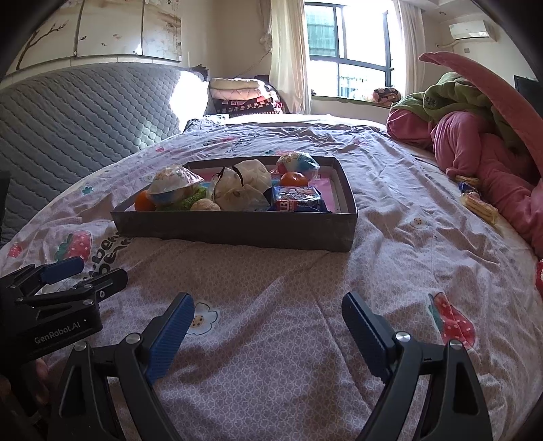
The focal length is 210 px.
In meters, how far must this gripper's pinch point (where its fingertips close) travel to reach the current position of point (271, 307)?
0.016

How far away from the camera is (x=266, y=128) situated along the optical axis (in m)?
0.802

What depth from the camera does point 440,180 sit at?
1.223 feet

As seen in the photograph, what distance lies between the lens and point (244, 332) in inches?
4.96

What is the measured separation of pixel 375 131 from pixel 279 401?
39.40 inches

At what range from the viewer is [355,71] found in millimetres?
2403

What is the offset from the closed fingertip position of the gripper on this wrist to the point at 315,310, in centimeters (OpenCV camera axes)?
(3.0, 1.4, 0.7)

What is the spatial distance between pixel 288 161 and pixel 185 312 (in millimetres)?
250

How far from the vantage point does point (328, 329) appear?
4.80 inches

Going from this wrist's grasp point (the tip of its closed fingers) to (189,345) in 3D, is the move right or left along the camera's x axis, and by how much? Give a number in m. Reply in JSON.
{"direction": "left", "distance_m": 0.054}

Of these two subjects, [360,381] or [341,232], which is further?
[341,232]

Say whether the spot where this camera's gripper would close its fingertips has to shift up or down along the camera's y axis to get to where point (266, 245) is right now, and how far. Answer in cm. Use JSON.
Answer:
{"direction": "up", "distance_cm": 2.9}

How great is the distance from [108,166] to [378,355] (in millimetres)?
920

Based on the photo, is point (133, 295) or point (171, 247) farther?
point (171, 247)

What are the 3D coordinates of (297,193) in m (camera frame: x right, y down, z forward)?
(0.030, -0.047, 0.218)

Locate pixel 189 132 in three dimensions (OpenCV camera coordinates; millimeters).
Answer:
(-376, -497, 845)

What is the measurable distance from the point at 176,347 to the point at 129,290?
0.117 metres

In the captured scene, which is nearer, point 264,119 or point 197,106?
point 264,119

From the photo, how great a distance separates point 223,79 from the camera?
1.523m

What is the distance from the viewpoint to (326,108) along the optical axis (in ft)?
7.651

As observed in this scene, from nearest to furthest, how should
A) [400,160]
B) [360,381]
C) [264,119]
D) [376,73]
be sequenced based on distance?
1. [360,381]
2. [400,160]
3. [264,119]
4. [376,73]

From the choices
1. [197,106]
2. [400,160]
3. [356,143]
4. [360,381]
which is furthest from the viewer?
[197,106]

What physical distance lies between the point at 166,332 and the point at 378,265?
0.540ft

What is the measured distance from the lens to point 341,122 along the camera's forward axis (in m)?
1.121

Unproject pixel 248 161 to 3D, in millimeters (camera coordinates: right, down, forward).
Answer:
(-27, -96, 252)

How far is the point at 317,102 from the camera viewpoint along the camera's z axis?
2315 mm

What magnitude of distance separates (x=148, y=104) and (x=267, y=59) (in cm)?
202.1
